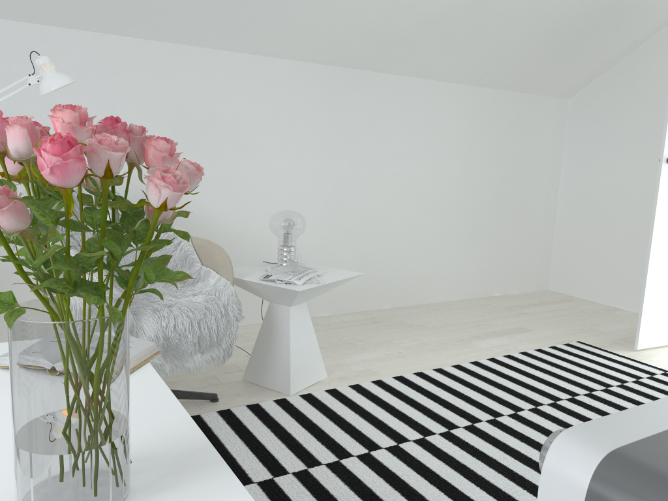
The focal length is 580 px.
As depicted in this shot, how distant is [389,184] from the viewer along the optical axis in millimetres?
4007

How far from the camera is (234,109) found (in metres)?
3.35

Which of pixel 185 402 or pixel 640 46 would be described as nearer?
pixel 185 402

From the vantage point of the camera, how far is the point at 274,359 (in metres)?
2.64

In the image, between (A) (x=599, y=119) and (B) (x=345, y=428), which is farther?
(A) (x=599, y=119)

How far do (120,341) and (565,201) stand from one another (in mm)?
4664

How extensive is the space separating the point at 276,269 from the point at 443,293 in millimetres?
2115

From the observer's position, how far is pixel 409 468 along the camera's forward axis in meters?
2.01

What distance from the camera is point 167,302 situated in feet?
7.13

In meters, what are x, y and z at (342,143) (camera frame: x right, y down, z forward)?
(0.06, -0.70, 3.76)

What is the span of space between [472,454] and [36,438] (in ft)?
5.54

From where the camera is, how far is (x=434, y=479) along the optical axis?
6.40ft

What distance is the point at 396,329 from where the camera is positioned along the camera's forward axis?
144 inches

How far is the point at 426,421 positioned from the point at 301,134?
197cm

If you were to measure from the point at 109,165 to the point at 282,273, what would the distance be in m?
1.87

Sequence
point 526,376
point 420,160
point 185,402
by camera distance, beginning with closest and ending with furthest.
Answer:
1. point 185,402
2. point 526,376
3. point 420,160

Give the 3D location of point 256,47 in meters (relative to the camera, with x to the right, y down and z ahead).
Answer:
(-0.44, -1.16, 3.30)

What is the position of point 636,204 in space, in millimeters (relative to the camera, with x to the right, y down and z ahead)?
(2274, -346, 4351)

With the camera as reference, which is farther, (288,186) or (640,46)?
(640,46)

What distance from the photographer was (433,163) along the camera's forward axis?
4.18 metres

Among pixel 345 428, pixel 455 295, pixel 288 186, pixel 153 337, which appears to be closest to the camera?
pixel 153 337

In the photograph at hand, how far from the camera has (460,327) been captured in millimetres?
3784

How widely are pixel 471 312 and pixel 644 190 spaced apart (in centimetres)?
159
